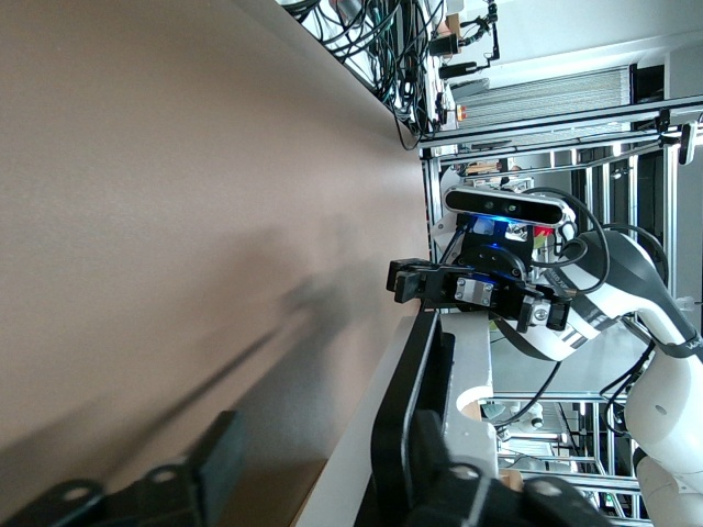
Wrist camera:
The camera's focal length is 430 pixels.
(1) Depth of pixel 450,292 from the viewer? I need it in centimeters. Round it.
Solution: It's about 39 centimeters away.
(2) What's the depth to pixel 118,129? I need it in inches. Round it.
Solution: Around 9 inches.
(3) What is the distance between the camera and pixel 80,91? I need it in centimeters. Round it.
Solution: Estimated at 20 centimeters.
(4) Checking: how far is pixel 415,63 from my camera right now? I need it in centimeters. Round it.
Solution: Pixel 415,63 sits about 107 centimeters away.
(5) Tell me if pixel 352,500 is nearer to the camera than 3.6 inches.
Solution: No.
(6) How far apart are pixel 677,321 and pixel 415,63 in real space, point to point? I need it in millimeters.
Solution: 844 millimeters or so.
